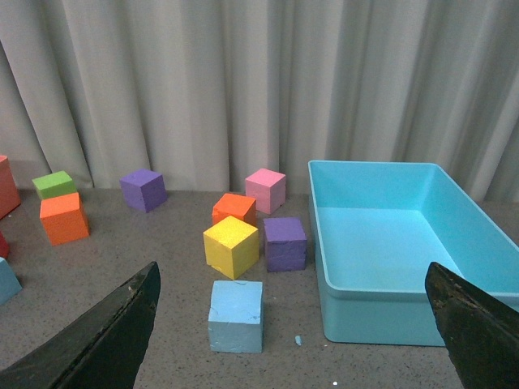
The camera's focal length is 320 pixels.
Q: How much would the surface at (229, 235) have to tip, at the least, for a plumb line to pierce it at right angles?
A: About 2 deg.
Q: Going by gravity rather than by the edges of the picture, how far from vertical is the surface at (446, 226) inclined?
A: About 2 deg.
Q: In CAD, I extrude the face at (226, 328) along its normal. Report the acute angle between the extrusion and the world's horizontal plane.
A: About 1 deg.
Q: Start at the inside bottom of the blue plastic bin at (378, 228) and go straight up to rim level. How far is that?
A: About 98 millimetres.
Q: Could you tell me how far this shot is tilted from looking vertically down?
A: About 60 deg.
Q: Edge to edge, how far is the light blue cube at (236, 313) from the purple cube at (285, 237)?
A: About 77 millimetres.
